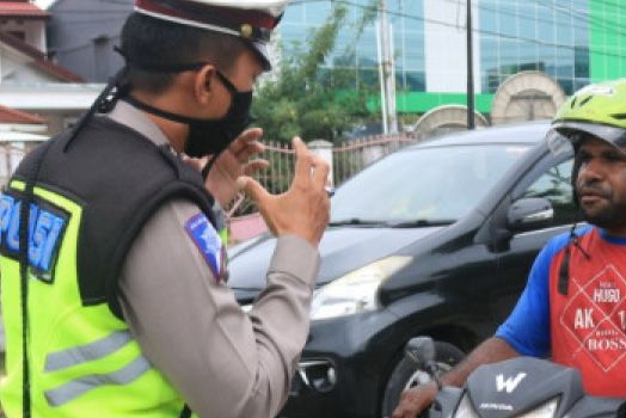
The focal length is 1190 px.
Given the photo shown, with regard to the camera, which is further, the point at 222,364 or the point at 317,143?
the point at 317,143

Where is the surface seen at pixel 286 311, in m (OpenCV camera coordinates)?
(-0.04, 0.16, 1.86)

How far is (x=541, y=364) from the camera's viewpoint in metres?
2.22

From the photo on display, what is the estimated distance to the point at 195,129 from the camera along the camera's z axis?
6.29 ft

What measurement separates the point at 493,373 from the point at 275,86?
24.5m

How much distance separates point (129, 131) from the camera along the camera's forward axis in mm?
1832

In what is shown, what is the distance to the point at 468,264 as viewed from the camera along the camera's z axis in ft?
19.4

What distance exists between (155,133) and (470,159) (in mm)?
4889

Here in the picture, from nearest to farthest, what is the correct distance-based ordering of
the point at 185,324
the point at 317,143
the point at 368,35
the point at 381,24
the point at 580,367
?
the point at 185,324
the point at 580,367
the point at 317,143
the point at 381,24
the point at 368,35

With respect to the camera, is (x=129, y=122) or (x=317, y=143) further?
(x=317, y=143)

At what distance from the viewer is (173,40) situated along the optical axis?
185 cm

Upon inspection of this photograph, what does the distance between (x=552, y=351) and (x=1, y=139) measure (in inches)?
783

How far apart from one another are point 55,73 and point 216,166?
30.8 metres

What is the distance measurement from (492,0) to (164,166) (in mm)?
44589

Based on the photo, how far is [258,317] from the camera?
184 cm

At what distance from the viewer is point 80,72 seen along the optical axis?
1586 inches

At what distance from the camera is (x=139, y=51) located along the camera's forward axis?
1877mm

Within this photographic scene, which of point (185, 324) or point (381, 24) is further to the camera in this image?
point (381, 24)

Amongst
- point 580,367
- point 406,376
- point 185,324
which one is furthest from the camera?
point 406,376

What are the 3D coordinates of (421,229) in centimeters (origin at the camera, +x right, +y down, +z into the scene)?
(55, 11, 605)

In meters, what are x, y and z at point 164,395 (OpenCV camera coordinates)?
(-0.22, 0.28, 1.77)

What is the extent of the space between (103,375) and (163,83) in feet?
1.50

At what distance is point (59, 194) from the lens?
70.1 inches
